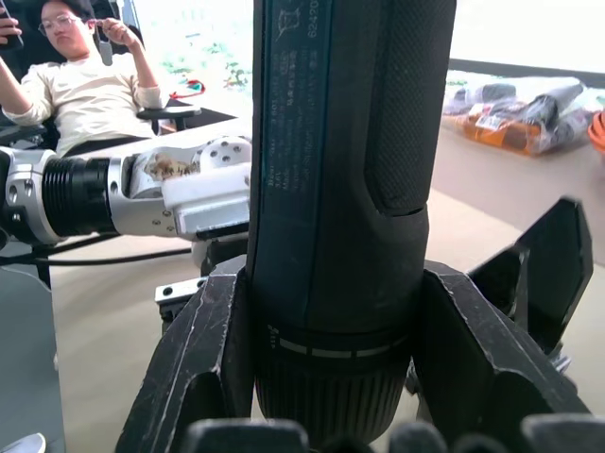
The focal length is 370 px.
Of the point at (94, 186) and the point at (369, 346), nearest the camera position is the point at (369, 346).
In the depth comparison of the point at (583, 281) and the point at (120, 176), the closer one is the point at (583, 281).
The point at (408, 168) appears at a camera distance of 6.5 cm.
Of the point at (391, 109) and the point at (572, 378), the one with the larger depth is the point at (572, 378).
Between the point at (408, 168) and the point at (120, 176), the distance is 24.7 cm.
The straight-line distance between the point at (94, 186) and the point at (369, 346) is 25.1 cm.
